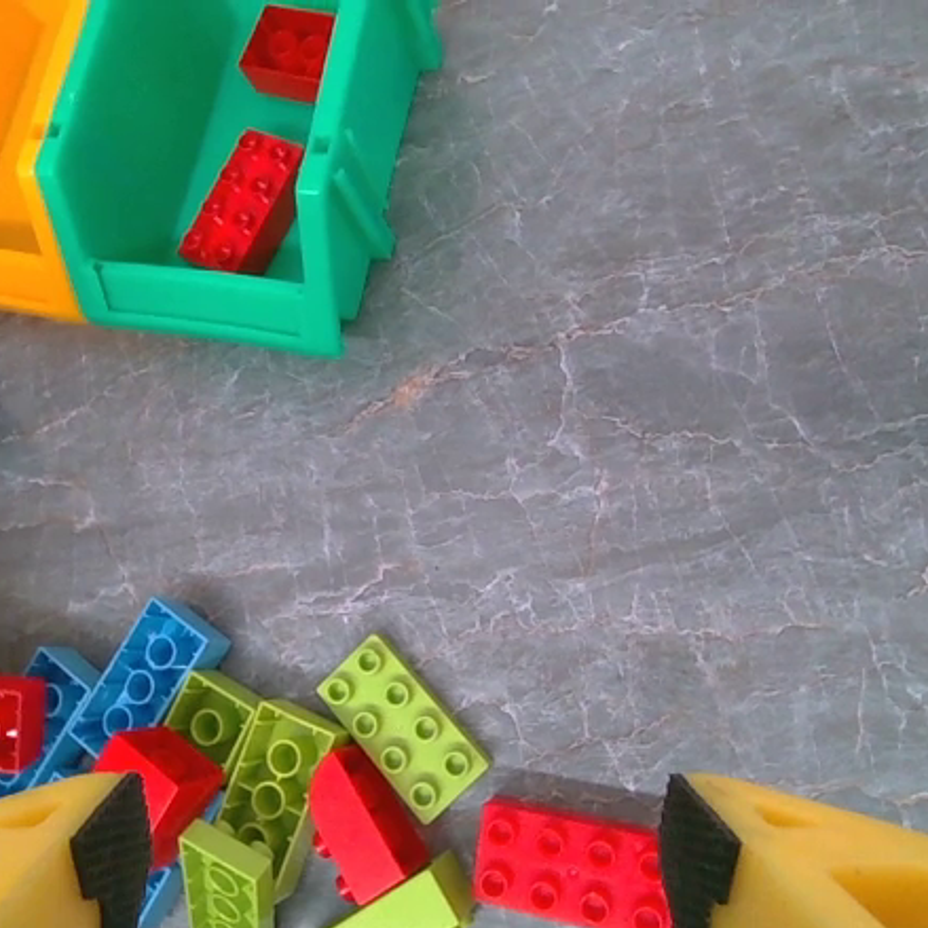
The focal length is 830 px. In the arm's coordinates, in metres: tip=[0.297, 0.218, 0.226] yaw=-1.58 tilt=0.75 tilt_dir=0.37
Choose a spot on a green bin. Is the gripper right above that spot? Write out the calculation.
Green bin: pixel (140, 149)
Spot straight below the gripper: (597, 730)
Error right in the image ≈ -0.173 m
Error up in the image ≈ 0.238 m
Image right, in the arm's axes = (cos(yaw), sin(yaw)) = (cos(-1.58), sin(-1.58)) = (-0.009, -1.000)
Image up, in the arm's axes = (-sin(yaw), cos(yaw)) = (1.000, -0.009)
Move = error right × image right + error up × image up = -0.173 × (-0.009, -1.000) + 0.238 × (1.000, -0.009) = (0.240, 0.171) m
New position = tip + move = (0.297, 0.218) + (0.240, 0.171) = (0.537, 0.389) m
Distance to move = √(0.240² + 0.171²) = 0.295 m
Lined up (within 0.02 m)? 0.295 ≥ 0.02, so no
